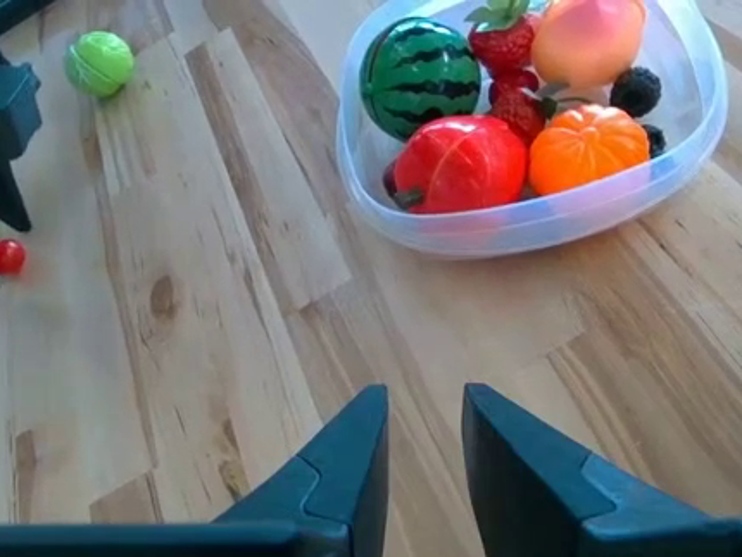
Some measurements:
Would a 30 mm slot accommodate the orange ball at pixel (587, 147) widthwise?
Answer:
nope
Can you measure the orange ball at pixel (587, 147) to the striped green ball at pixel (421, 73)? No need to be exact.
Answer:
about 92 mm
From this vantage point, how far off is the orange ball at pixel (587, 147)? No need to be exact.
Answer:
about 255 mm
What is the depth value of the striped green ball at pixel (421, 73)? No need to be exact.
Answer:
about 285 mm
